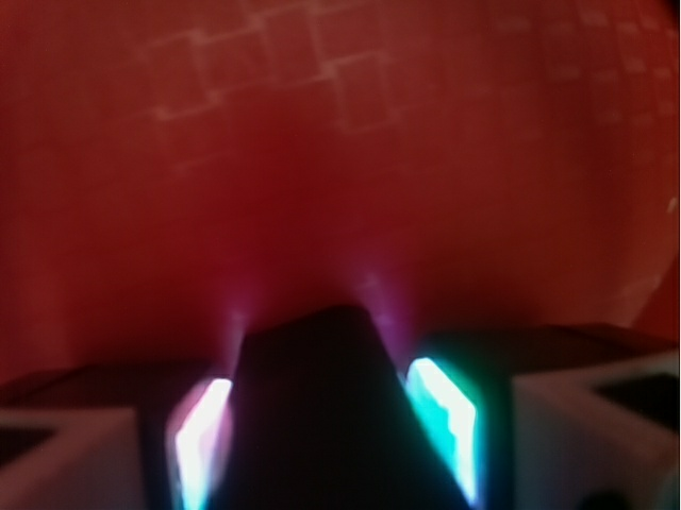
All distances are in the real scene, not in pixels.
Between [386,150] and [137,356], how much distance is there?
0.181 feet

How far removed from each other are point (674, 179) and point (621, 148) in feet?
0.054

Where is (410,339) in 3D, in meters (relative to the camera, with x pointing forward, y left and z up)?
(0.064, -0.016, -0.015)

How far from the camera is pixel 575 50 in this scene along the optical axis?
0.178 ft

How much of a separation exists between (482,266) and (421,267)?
0.011 meters

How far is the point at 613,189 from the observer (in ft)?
0.205

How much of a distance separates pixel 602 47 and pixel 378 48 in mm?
40

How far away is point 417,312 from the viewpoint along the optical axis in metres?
0.063

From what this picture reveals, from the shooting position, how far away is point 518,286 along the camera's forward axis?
0.063 meters

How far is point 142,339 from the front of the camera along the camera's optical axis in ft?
0.197

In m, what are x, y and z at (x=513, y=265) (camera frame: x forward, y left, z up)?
(0.061, -0.034, -0.001)

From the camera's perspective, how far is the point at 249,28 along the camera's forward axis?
0.050 metres

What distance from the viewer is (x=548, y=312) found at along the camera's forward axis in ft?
0.214

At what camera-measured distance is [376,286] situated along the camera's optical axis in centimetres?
6.1

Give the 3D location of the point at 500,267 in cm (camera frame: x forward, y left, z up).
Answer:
(6.1, -3.1, -0.1)

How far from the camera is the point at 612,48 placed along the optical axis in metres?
0.054

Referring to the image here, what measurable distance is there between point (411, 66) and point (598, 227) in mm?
47

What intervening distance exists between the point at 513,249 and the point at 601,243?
0.020 meters
